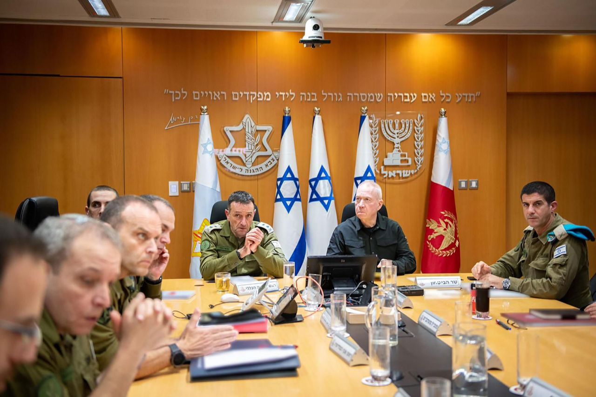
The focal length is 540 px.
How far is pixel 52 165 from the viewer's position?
5566 millimetres

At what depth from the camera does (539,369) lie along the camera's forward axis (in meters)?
1.89

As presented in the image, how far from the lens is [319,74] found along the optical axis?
5.91 m

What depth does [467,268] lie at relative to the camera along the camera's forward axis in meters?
6.17

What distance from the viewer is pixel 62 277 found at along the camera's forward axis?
1377 mm

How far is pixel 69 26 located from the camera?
5504 millimetres

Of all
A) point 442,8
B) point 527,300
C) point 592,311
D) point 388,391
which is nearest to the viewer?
point 388,391

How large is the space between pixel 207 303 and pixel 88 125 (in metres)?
3.39

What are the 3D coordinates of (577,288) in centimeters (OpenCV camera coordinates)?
(165, 53, 321)

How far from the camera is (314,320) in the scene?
8.57 feet

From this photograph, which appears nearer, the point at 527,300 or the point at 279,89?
the point at 527,300

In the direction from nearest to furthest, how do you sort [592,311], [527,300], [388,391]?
[388,391], [592,311], [527,300]

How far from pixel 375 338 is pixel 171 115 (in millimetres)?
4438

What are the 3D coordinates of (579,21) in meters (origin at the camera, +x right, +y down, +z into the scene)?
(3.00, -1.90, 5.80)

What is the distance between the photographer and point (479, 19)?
561 cm

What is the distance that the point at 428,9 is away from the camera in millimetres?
5262

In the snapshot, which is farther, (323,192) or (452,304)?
(323,192)

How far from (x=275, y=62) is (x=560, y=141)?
11.4 ft

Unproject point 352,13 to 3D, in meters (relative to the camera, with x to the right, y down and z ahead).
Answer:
(0.54, -1.82, 5.34)

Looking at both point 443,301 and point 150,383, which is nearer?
point 150,383

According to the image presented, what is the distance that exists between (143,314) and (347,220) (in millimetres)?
2754

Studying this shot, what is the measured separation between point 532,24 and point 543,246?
3492 millimetres

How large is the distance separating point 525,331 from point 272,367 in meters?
1.19
